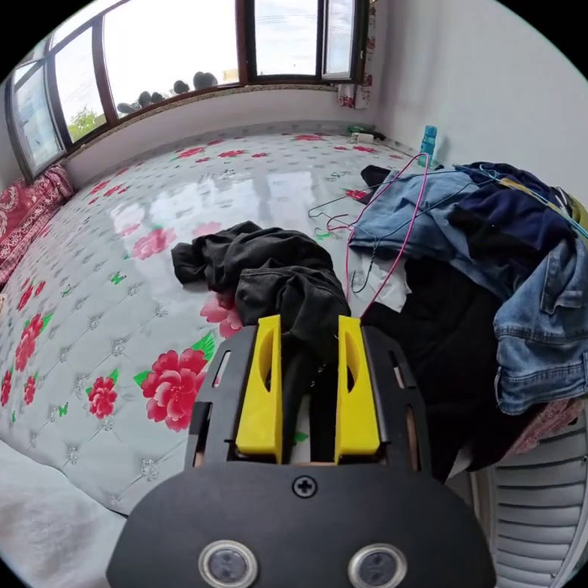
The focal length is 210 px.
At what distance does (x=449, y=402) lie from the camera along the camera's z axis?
0.585 feet

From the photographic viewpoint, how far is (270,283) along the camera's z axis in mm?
253

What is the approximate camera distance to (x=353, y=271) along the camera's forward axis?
37.8 cm

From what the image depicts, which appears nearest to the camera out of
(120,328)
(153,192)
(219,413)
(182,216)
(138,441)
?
(219,413)

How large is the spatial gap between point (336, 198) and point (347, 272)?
30.5 centimetres

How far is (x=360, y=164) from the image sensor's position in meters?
0.803

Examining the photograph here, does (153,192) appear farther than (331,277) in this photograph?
Yes

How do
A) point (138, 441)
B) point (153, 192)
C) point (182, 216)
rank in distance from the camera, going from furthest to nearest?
1. point (153, 192)
2. point (182, 216)
3. point (138, 441)

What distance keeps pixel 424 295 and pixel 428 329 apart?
2.64 inches

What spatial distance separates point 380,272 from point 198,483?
38.5cm

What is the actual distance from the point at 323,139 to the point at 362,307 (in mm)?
1234

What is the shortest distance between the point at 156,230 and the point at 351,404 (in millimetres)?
624

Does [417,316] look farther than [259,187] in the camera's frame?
No

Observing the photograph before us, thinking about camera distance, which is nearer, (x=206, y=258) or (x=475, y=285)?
(x=475, y=285)

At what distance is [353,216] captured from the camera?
1.662 ft

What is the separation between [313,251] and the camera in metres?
0.307

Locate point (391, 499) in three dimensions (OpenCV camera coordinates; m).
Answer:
(0.025, 0.050, 0.032)

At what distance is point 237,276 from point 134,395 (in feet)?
0.784

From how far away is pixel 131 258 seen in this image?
1.408 ft

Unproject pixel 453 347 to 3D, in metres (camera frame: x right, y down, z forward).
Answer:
(0.188, 0.056, 0.201)

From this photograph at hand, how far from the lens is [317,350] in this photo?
21.4 cm

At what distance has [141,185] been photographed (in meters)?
0.774

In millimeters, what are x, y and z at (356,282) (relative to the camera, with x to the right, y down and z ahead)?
(110, -22, 362)
